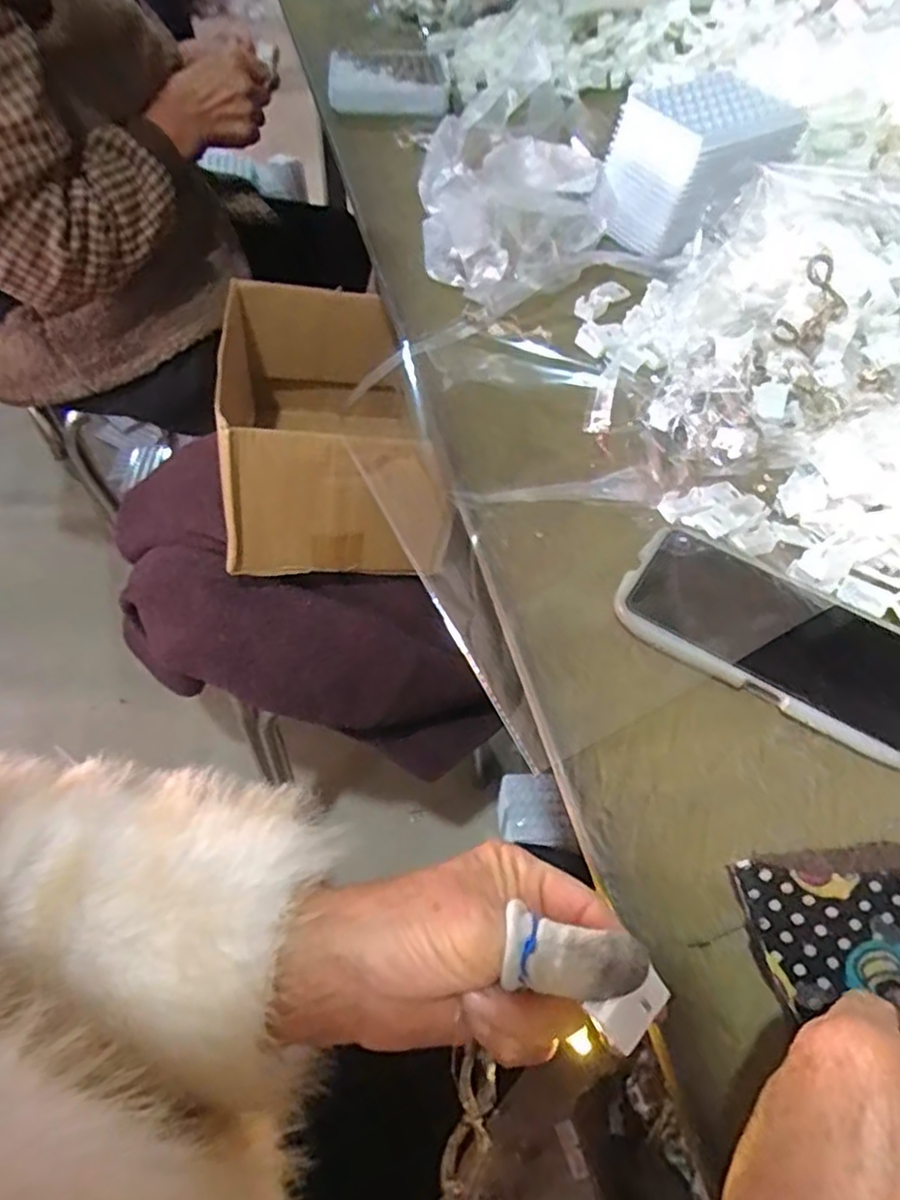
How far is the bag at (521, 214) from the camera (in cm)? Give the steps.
Endpoints: (487, 117), (487, 310)
Physical size ~ 15.7 cm
Apparent size = 310 - 117 = 193 px
Focal length ~ 680 px
Distance = focal length * physical size / apparent size = 680 * 15.7 / 193 = 55.3 cm
